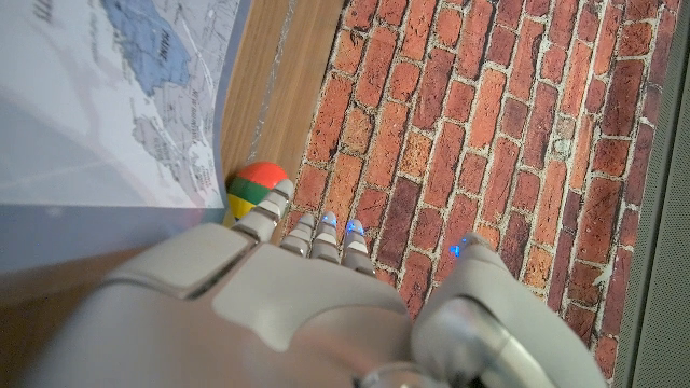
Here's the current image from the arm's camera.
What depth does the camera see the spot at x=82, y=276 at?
4.4 inches

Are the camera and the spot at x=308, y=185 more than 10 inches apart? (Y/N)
Y

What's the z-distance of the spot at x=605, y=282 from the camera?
21.9 inches

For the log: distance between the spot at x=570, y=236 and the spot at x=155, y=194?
30.7 inches

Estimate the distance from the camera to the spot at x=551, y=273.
22.0 inches

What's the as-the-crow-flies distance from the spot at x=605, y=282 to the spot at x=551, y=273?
4.9 inches

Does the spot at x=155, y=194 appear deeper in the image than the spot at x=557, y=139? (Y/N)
N

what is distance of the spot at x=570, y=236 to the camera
22.6 inches

